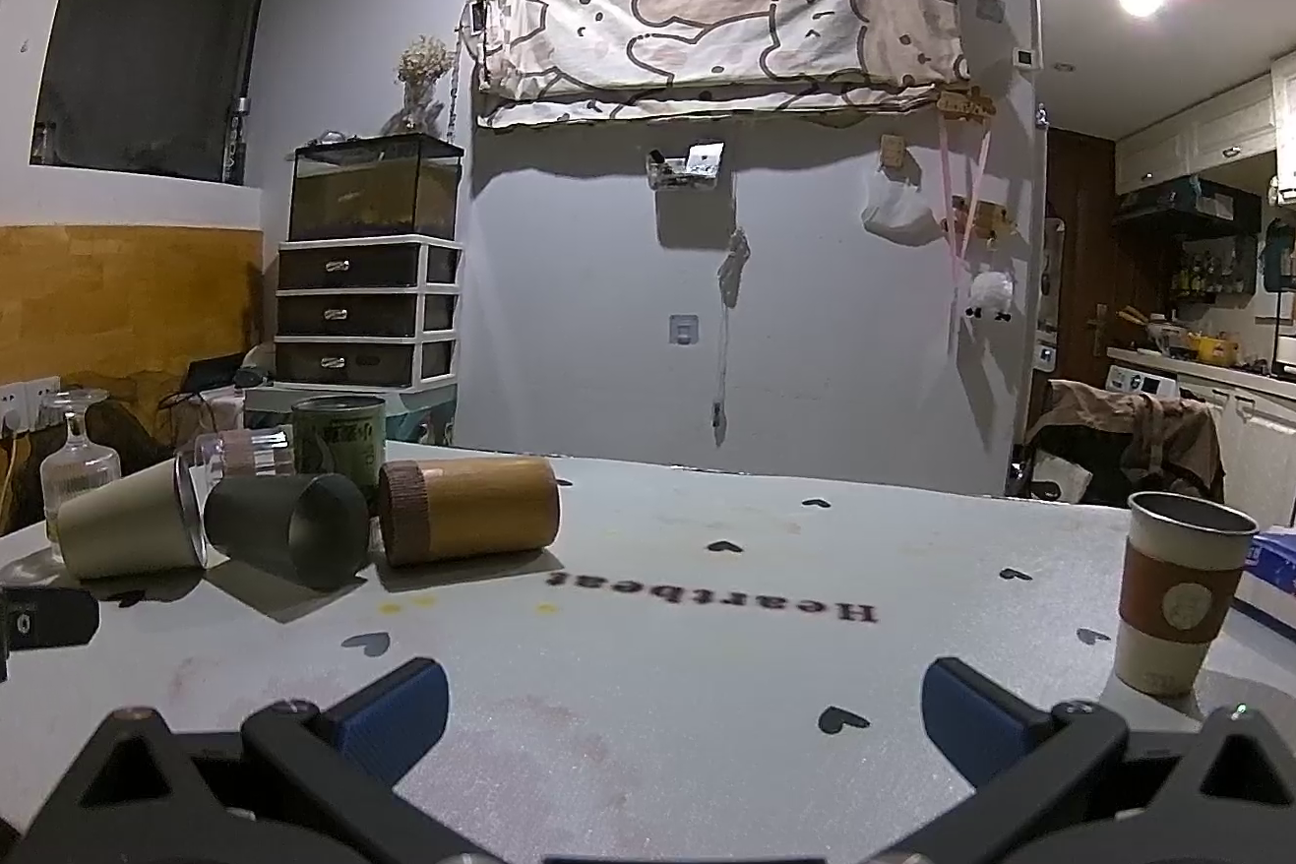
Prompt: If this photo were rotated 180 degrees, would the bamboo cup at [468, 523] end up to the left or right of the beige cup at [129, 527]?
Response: left

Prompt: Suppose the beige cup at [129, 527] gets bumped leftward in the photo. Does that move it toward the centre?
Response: no

